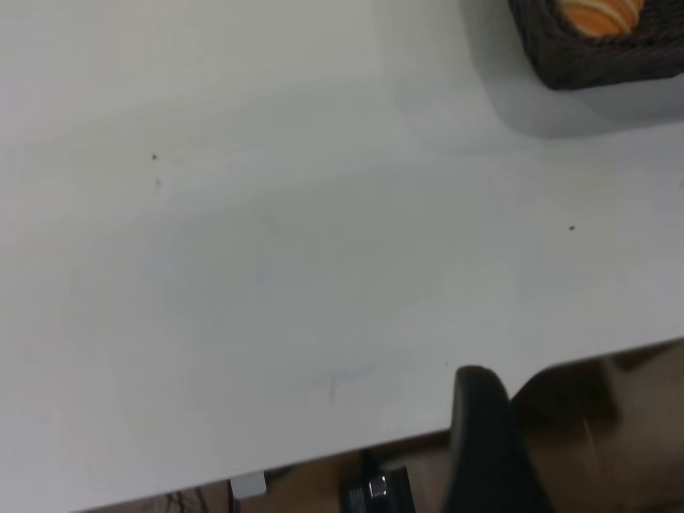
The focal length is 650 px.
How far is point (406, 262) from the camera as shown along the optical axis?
1.472 ft

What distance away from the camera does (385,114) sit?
0.486 m

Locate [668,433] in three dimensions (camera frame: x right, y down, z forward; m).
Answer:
(0.576, 0.306, 1.194)

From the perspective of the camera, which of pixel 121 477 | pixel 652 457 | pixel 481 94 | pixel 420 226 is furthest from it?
pixel 652 457

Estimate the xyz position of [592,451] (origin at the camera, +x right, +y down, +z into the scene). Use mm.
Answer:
(437, 337, 1188)

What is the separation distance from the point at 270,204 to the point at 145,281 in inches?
3.96

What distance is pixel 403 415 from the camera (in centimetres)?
41.7

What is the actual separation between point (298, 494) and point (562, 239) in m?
0.824

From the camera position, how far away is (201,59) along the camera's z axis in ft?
1.651

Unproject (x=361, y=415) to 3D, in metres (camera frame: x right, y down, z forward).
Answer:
(0.008, 0.096, 0.417)

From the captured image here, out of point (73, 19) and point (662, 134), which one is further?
point (73, 19)

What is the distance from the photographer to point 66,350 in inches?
17.12

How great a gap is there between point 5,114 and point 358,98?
262 millimetres

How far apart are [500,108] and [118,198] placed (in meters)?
0.285

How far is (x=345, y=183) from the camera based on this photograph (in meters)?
0.469

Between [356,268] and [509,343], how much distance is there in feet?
0.370

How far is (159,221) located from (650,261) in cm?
33.8

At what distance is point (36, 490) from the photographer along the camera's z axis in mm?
408

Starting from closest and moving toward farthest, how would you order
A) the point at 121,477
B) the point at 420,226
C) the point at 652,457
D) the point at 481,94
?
1. the point at 121,477
2. the point at 420,226
3. the point at 481,94
4. the point at 652,457

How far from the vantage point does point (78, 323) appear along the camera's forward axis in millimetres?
440

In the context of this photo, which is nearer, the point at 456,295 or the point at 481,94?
the point at 456,295

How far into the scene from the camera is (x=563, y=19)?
1.277 ft

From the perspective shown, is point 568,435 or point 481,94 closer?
point 481,94
